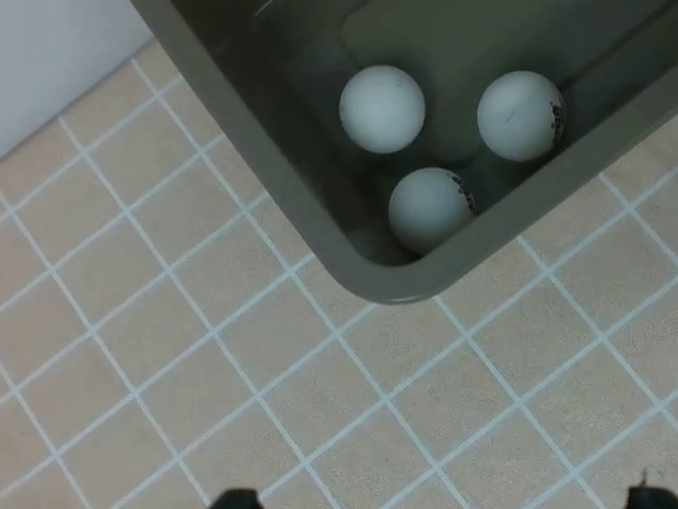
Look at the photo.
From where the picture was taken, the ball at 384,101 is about 44.1 centimetres away.
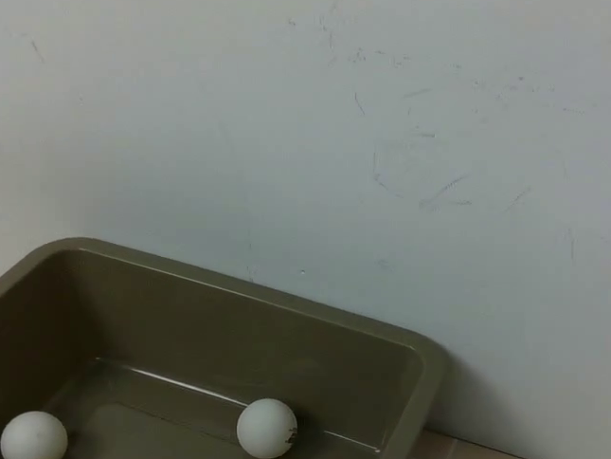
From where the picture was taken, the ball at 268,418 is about 56.7 centimetres away.
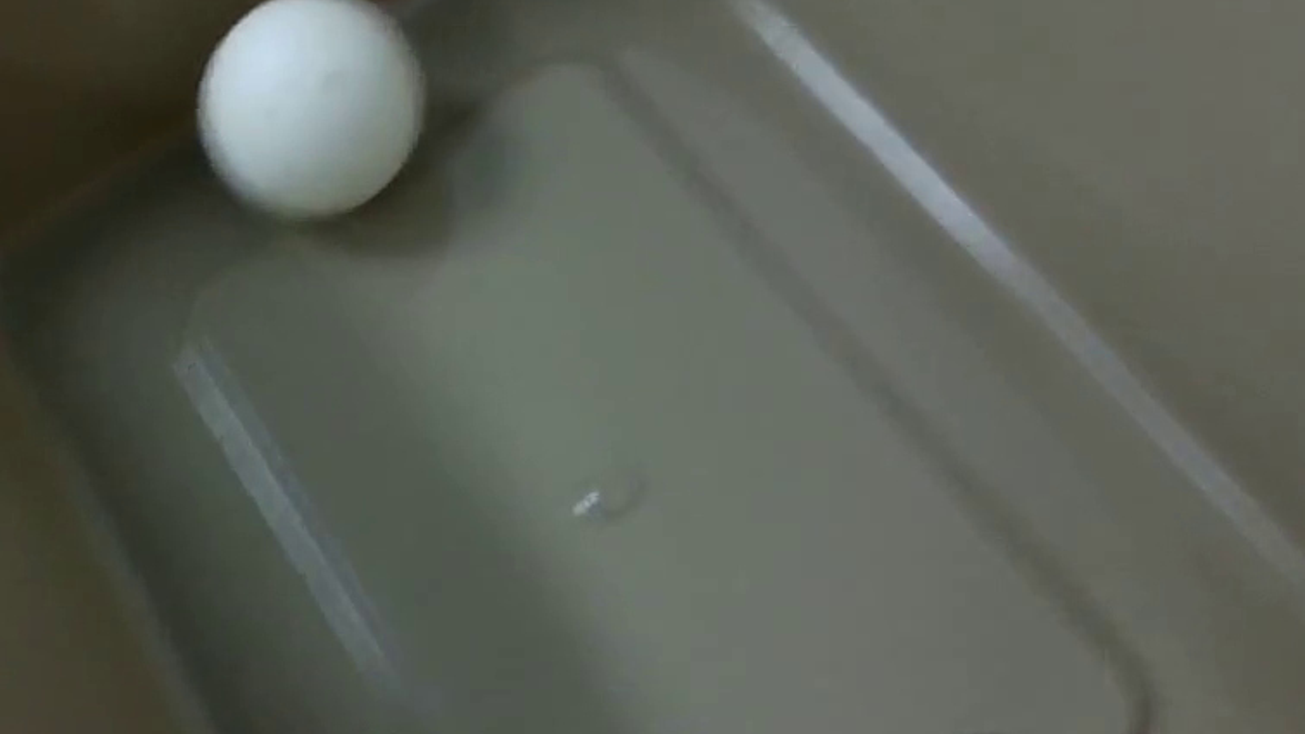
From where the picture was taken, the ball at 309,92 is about 27.9 centimetres away.
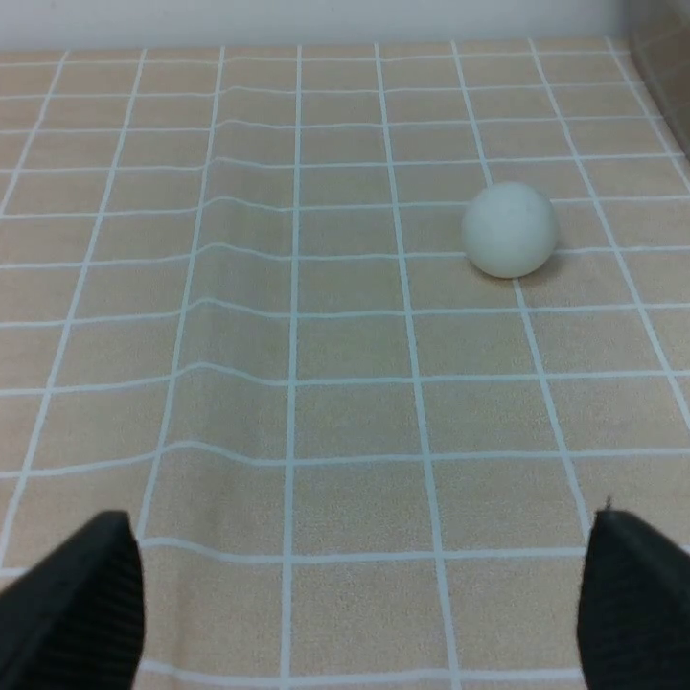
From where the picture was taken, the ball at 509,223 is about 34.8 centimetres away.
